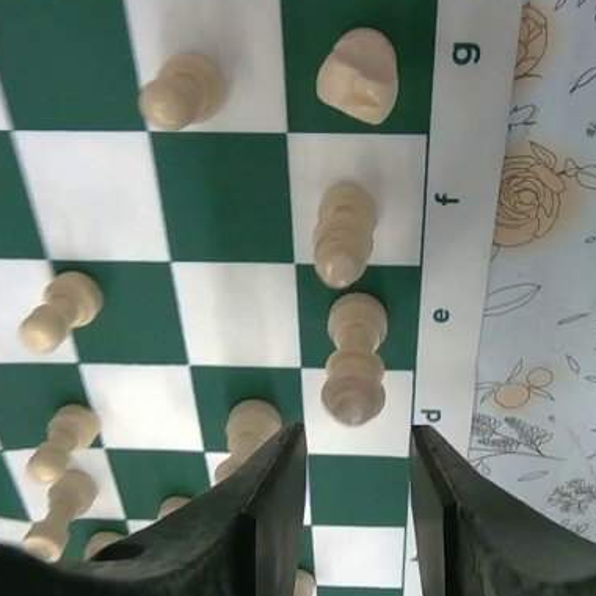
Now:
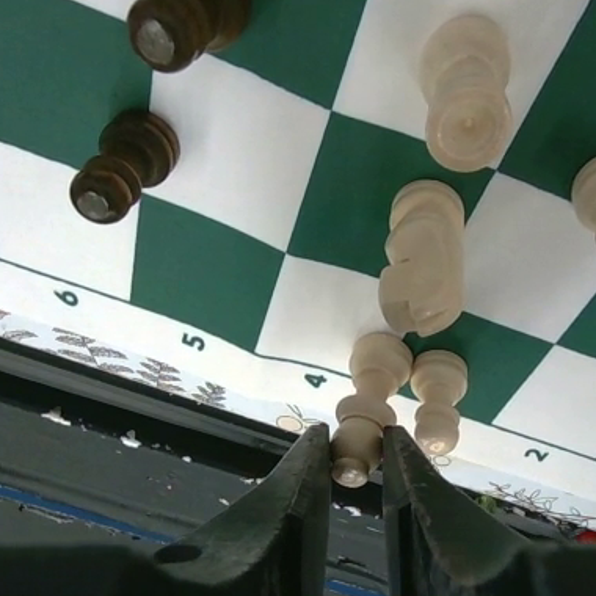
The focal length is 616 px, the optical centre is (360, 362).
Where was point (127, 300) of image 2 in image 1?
out of view
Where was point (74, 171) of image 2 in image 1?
out of view
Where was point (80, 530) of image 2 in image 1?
out of view
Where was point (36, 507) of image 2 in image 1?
out of view
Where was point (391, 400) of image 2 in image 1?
out of view
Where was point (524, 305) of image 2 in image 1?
hidden
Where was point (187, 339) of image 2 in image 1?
out of view
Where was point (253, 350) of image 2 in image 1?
out of view
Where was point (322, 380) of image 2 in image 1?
out of view
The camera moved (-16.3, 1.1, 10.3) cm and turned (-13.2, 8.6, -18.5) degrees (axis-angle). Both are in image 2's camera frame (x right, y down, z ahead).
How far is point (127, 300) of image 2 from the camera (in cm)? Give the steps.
Match in image 1: out of view, so can't triangulate
Depth by eye ≈ 16.7 cm
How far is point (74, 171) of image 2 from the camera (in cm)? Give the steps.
Match in image 1: out of view, so can't triangulate
Depth by eye ≈ 14.1 cm
